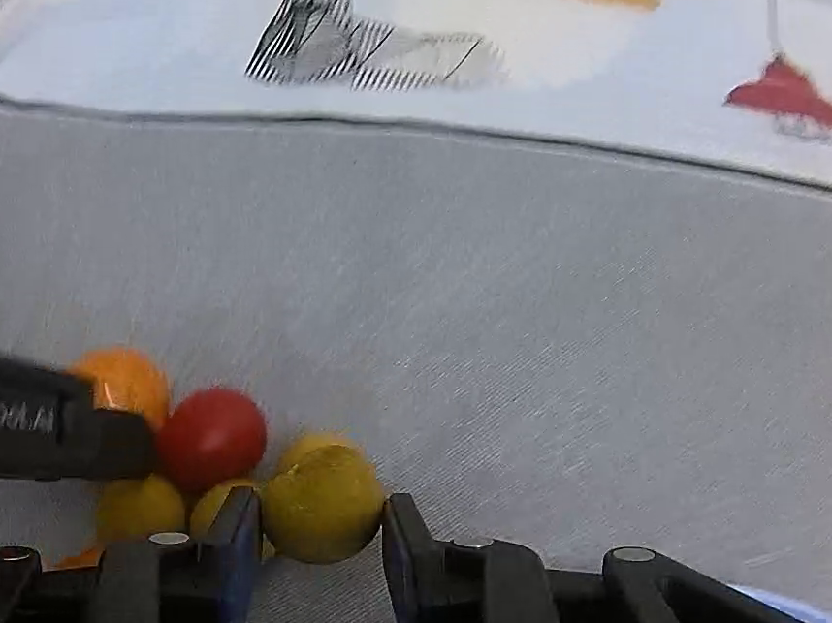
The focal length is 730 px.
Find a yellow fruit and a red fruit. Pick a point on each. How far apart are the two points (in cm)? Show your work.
Yellow fruit: at (321, 509), depth: about 13.6 cm
Red fruit: at (213, 434), depth: about 20.0 cm
Offset across the image: about 3.1 cm
Depth offset = 20.0 - 13.6 = 6.4 cm
Total distance = sqrt(offset across the image^2 + depth offset^2) = sqrt(3.1^2 + 6.4^2) = 7.1 cm
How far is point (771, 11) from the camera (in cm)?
31.4
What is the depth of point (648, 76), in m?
0.308
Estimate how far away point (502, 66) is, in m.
0.318
